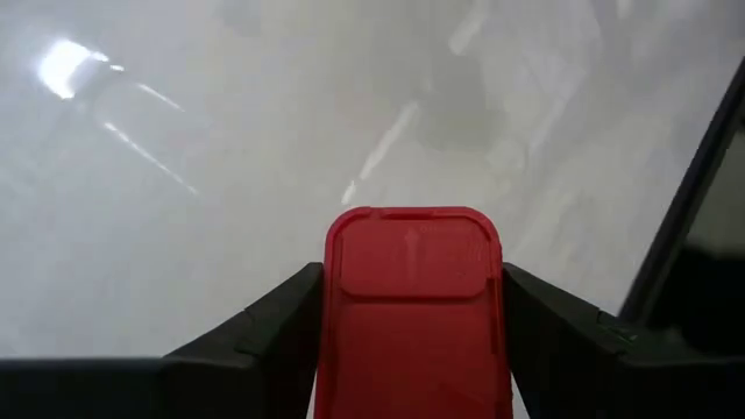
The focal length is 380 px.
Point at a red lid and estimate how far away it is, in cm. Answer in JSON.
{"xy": [412, 360], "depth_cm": 8.7}
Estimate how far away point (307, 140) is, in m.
0.297
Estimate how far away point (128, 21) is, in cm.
32.4
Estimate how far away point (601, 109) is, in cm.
30.0
